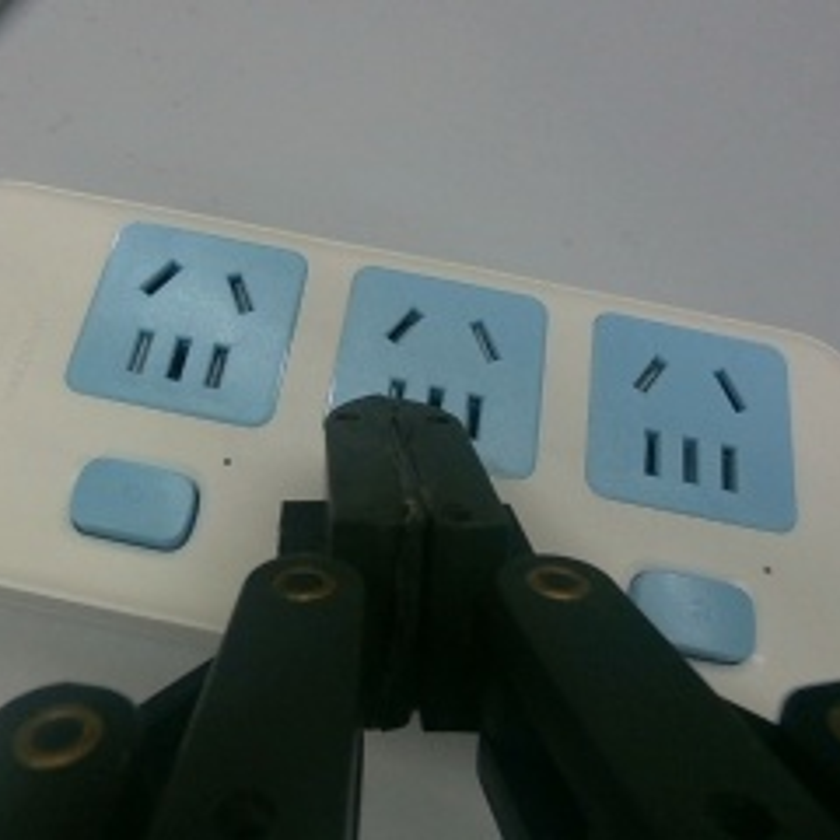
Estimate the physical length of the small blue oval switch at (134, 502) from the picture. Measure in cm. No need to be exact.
2 cm
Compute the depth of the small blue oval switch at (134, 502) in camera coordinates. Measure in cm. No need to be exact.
11 cm
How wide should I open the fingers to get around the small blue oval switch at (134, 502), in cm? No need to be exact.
1 cm
